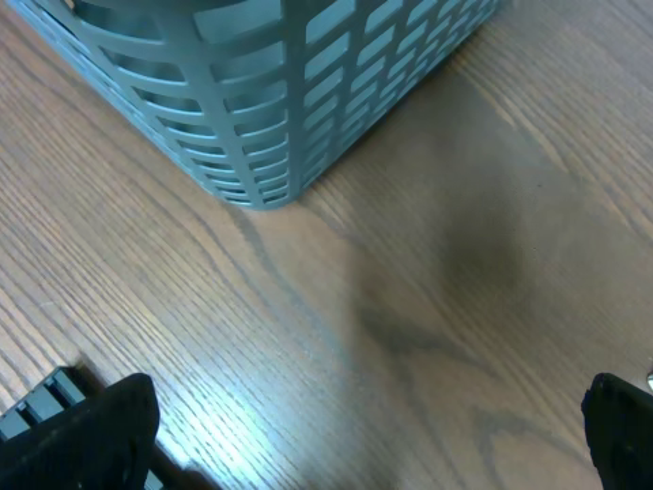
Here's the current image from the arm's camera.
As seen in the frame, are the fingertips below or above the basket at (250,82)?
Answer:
below
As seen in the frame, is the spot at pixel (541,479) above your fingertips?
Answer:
no
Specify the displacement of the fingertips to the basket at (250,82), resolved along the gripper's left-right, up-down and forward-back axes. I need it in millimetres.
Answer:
left: 44, up: 54, forward: 108
